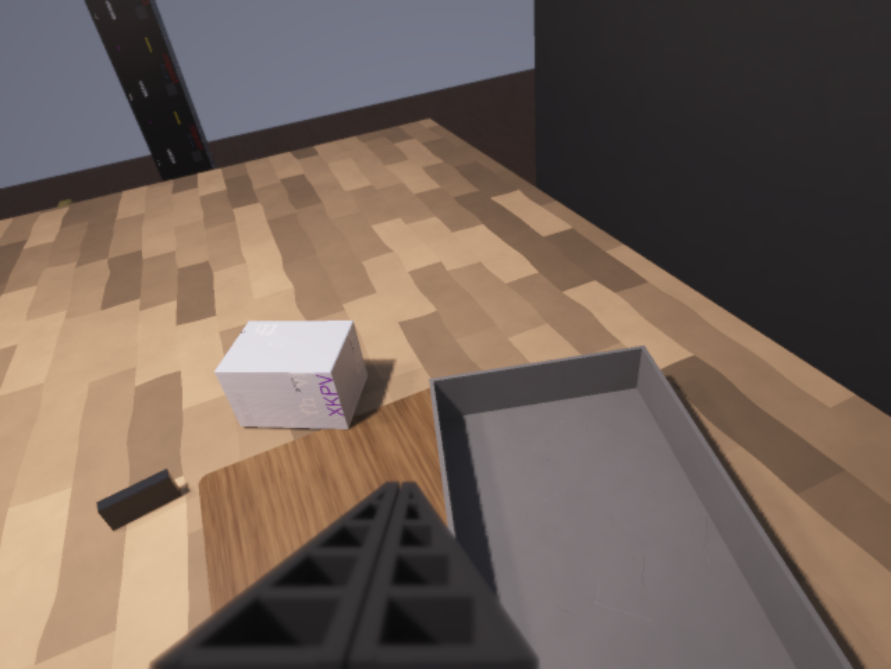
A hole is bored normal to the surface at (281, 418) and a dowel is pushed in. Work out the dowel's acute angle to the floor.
Approximately 0 degrees

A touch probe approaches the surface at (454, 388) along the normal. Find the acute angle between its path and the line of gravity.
Approximately 90 degrees

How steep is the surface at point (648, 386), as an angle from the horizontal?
Approximately 90 degrees

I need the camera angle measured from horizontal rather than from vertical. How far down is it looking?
Approximately 37 degrees

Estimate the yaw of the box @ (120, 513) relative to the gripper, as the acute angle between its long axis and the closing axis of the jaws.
Approximately 32 degrees

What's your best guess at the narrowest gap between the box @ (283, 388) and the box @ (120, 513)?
Approximately 67 millimeters

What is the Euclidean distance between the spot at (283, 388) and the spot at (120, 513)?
Approximately 144 millimeters

